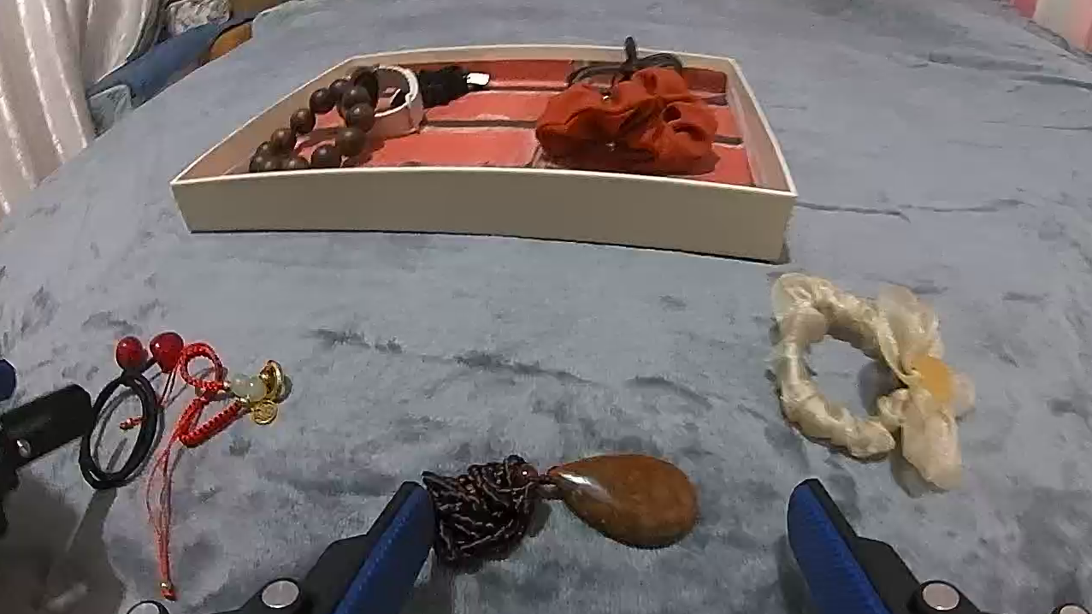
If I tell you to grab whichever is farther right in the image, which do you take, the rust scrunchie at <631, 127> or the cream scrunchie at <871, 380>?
The cream scrunchie
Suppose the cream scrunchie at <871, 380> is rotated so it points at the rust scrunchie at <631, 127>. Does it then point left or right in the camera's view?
Left
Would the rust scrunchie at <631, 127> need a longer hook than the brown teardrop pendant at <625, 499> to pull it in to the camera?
Yes
